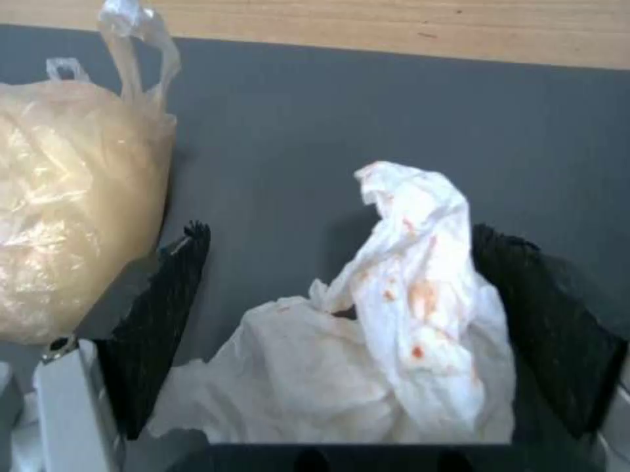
Who is nearer to the camera, the spot at pixel (x=567, y=204) or the spot at pixel (x=190, y=171)? the spot at pixel (x=567, y=204)
Judging by depth only, is the spot at pixel (x=545, y=299) nearer to the viewer than the spot at pixel (x=277, y=92)? (Y/N) Y
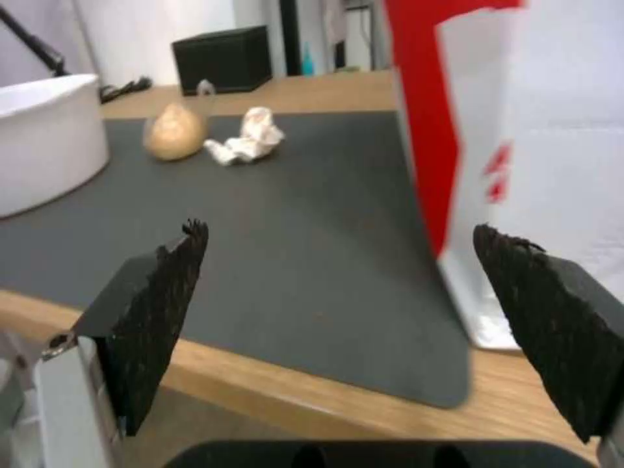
Who is nearer to the camera, the spot at pixel (x=216, y=83) or the spot at pixel (x=229, y=375)? the spot at pixel (x=229, y=375)
Judging by depth only, is the spot at pixel (x=156, y=314) nearer to the viewer than the spot at pixel (x=227, y=338)? (Y/N) Y
